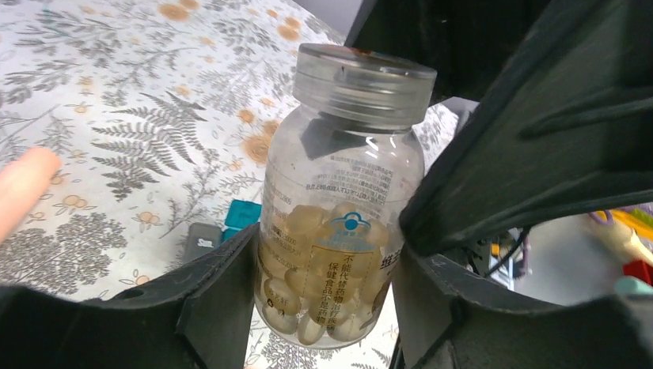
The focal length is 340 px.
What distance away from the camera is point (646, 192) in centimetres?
8.0

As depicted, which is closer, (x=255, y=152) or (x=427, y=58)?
(x=427, y=58)

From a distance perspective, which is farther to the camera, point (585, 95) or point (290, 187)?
point (290, 187)

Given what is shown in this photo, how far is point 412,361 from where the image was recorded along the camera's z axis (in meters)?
0.10

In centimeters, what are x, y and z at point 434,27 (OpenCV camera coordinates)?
(4.7, -6.9, 15.0)

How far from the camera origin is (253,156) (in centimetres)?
40.3

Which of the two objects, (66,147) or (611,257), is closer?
(66,147)

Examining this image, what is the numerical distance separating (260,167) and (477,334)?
0.36 meters

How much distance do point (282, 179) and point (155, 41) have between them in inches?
17.66

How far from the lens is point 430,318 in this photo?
0.281 ft

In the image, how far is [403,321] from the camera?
0.12m

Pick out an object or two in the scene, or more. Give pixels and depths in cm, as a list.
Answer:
- bottle (341, 202): 9.1 cm

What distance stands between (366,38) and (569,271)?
0.57m

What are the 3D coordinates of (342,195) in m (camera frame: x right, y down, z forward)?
(0.004, 0.003, 0.091)

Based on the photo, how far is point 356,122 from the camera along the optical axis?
0.09 metres

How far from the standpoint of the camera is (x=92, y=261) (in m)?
0.27

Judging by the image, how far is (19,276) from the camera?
248 millimetres
